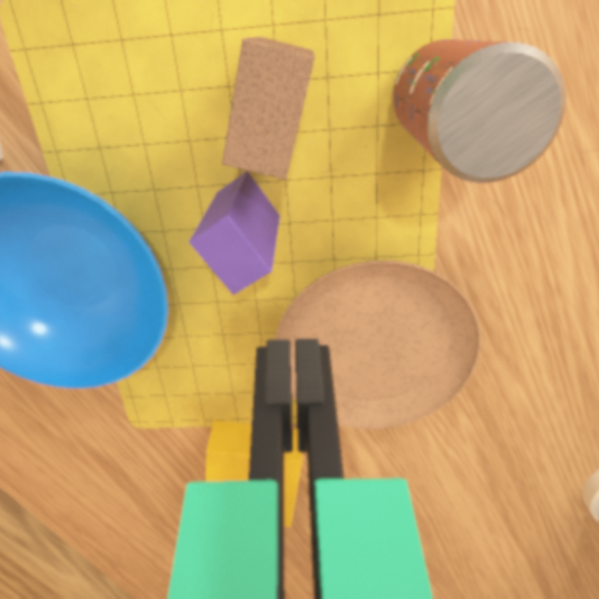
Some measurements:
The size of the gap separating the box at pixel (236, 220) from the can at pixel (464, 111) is 0.114 m.
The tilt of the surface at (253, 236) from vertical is 1°.
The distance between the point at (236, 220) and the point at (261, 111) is 0.066 m.
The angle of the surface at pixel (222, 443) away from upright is 1°.
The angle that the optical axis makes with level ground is 61°.
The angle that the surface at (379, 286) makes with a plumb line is 90°.
